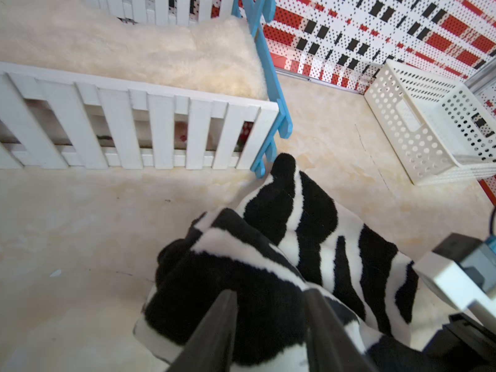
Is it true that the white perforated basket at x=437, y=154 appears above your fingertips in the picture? Yes.
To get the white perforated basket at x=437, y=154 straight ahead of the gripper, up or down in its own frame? The gripper should go down.
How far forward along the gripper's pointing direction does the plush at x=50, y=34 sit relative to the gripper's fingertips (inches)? I'd say 6.0 inches.
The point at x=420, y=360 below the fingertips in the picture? Yes.
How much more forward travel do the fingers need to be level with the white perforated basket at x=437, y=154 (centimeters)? The white perforated basket at x=437, y=154 is 28.6 centimeters ahead.
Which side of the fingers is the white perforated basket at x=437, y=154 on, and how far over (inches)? It's 11.8 inches to the right.
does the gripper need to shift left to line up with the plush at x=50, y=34 yes
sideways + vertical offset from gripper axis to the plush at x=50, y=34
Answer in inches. Go 7.3 inches to the left and 4.5 inches up.
